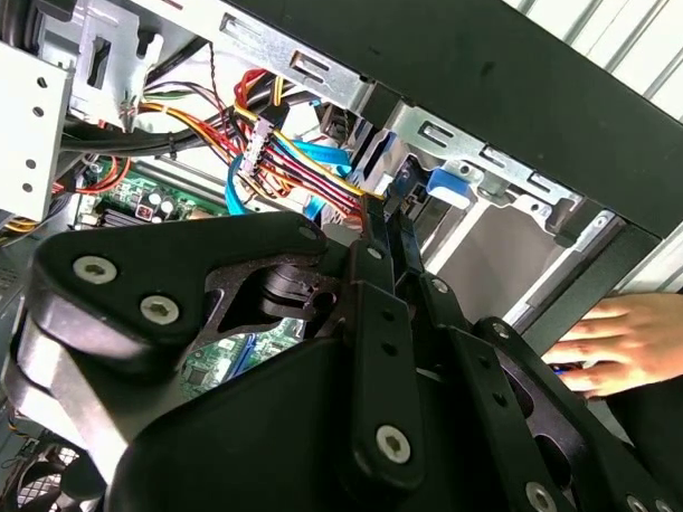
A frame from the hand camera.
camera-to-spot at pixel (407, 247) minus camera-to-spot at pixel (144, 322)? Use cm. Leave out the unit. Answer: 8.0
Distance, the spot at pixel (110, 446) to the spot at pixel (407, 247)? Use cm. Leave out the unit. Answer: 10.5
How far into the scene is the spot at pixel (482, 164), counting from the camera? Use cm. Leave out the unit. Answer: 15.9
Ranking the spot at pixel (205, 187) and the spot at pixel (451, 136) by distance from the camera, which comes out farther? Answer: spot at pixel (205, 187)
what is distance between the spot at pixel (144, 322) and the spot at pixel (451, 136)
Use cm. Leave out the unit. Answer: 12.0
